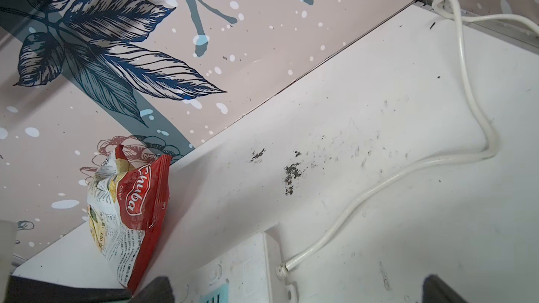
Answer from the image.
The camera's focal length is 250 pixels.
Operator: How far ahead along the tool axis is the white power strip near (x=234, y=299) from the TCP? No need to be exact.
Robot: 8 centimeters
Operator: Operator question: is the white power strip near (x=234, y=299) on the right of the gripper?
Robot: no
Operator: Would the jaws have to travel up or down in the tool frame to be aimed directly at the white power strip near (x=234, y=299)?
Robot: down
